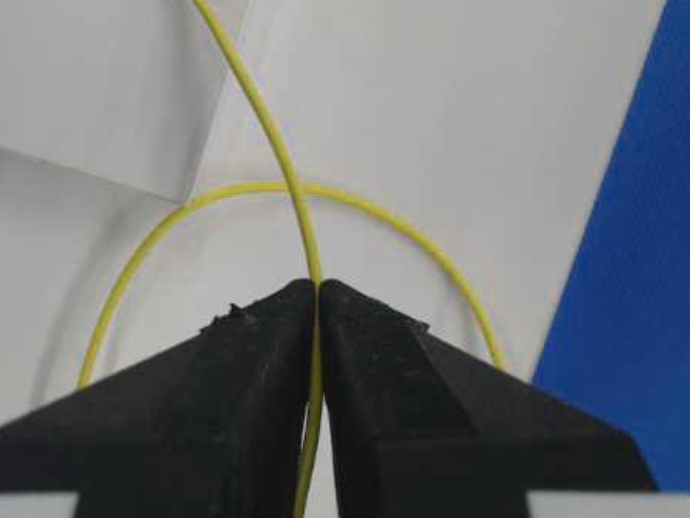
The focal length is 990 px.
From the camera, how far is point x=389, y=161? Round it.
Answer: 9 inches.
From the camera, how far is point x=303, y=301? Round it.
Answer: 6 inches.
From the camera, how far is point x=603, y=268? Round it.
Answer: 9 inches.
